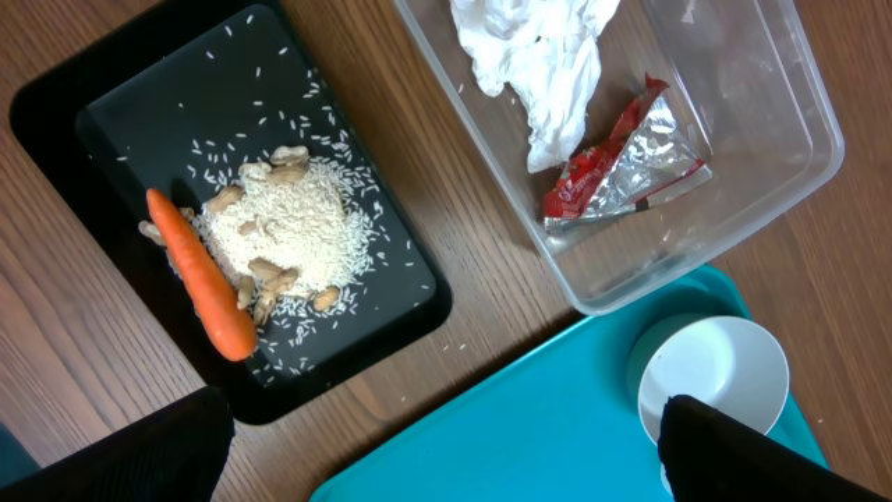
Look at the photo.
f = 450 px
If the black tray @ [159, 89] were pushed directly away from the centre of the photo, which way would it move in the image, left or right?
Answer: left
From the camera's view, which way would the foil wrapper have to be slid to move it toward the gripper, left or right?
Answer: left
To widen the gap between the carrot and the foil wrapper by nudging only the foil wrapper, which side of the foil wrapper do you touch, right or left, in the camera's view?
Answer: left
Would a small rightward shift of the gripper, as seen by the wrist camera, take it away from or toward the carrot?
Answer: away from
